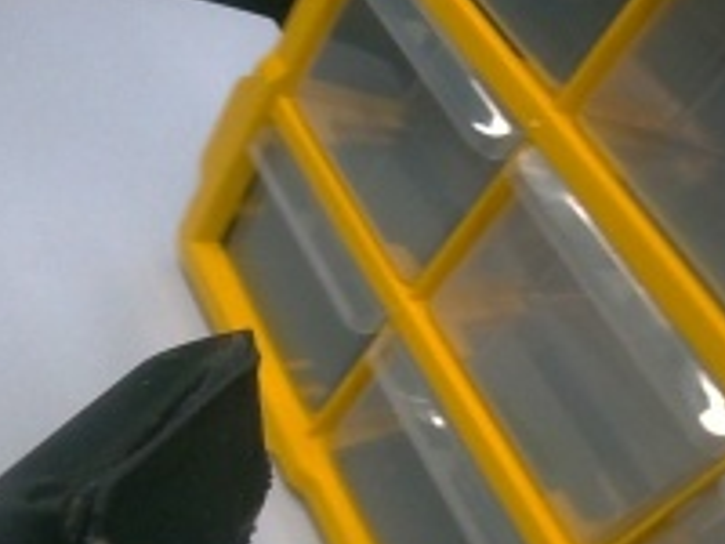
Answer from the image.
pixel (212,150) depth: 405 mm
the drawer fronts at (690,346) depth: 214 mm
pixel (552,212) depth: 249 mm
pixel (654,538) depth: 228 mm
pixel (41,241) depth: 411 mm
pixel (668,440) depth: 224 mm
